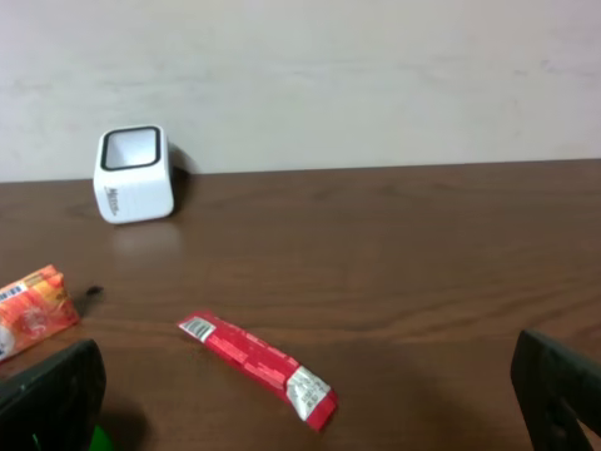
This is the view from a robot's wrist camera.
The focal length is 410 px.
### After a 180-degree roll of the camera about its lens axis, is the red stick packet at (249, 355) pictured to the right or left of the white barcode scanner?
left

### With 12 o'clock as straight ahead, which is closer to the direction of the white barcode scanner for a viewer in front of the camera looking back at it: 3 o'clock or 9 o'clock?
3 o'clock

